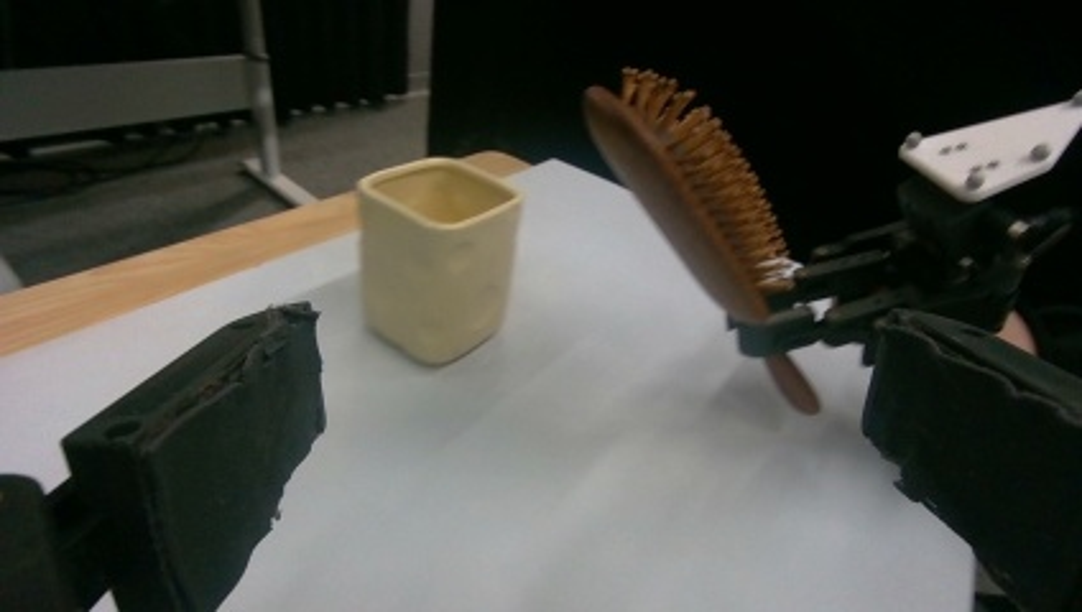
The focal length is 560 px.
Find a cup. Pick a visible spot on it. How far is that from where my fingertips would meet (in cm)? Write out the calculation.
Where the fingertips would meet: pixel (588, 343), depth: about 11.4 cm
Cup: pixel (460, 294), depth: about 33.9 cm
Ahead = object depth - fingertip depth = 33.9 - 11.4 = 22.5 cm
Right of the fingertips: about -5.9 cm
Down from the fingertips: about -1.5 cm
Total distance = sqrt(ahead^2 + right^2 + down^2) = sqrt(22.5^2 + (-5.9)^2 + (-1.5)^2) = 23.3 cm
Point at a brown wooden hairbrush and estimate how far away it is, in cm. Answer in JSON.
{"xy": [723, 246], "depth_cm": 24.9}
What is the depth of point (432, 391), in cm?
35.6
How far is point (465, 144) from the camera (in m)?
1.632
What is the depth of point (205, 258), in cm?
45.7
